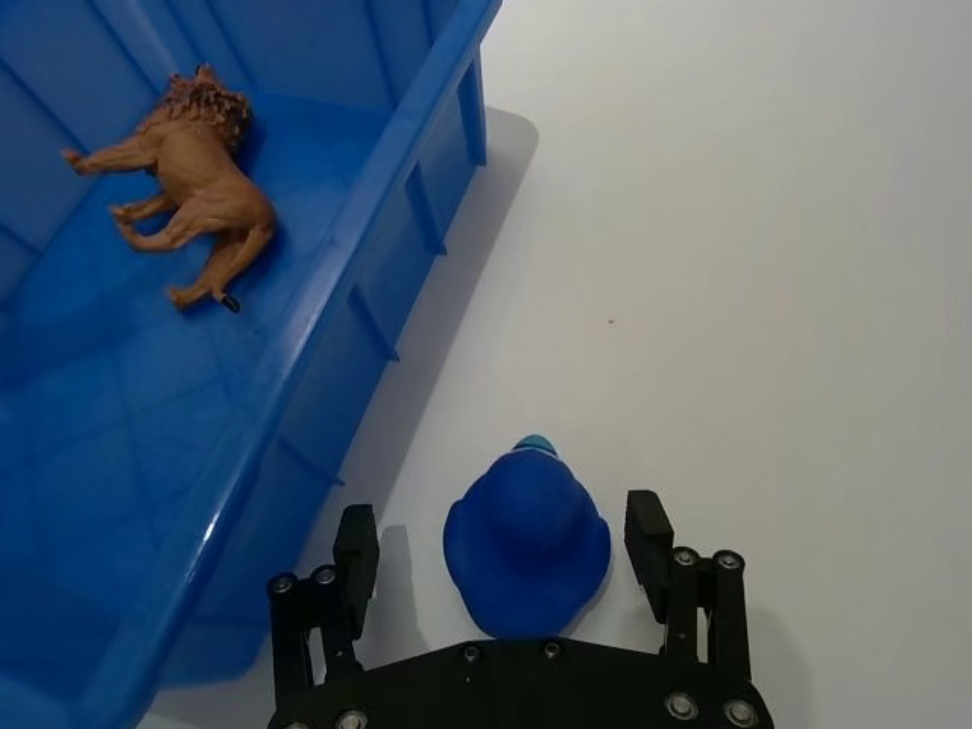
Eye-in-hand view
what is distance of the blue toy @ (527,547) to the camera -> 15.2 centimetres
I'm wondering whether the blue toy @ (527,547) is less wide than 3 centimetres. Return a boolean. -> False
